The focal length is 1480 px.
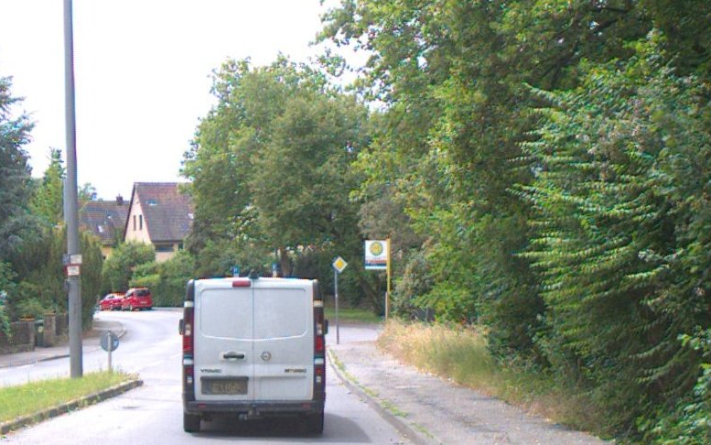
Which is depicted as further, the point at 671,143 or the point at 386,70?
the point at 386,70

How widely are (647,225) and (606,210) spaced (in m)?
0.44

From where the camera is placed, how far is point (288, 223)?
7821 cm

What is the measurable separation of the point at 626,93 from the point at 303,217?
6044cm

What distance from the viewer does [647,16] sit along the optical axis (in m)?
18.3

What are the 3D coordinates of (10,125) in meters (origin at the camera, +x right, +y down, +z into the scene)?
(-15.15, -4.04, 64.35)

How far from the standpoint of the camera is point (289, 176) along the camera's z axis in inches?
3071

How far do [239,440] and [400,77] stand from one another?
9843mm

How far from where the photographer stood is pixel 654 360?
54.2 ft

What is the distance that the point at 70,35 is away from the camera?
2870cm

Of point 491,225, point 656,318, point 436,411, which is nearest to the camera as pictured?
point 656,318

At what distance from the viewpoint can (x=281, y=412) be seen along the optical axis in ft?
59.1

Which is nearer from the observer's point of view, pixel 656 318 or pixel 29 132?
pixel 656 318

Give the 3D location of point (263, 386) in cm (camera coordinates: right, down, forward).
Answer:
(-113, 193, 1807)

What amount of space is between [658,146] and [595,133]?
0.81m

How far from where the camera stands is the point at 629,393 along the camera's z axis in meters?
17.4

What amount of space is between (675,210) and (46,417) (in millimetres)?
9928

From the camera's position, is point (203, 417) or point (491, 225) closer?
point (203, 417)

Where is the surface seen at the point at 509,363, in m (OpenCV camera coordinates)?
(2.63, 2.31, 25.43)

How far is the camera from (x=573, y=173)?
720 inches

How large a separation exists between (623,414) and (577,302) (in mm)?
1642

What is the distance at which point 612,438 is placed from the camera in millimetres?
16728

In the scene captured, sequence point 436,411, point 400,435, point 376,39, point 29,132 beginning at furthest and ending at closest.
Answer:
point 29,132
point 376,39
point 436,411
point 400,435
